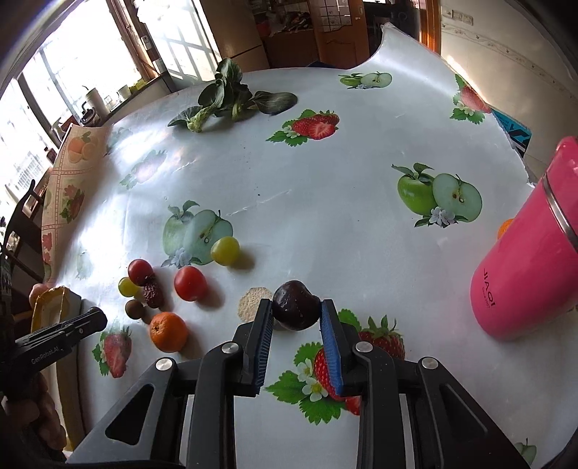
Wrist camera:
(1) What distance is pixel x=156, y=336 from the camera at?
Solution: 143 millimeters.
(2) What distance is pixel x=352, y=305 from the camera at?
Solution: 150 millimeters.
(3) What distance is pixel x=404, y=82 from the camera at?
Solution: 251 millimeters.
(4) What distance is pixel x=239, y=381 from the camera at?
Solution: 62 millimeters.
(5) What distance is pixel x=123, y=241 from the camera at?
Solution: 235 millimeters.
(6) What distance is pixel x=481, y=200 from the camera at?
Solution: 158 millimeters.
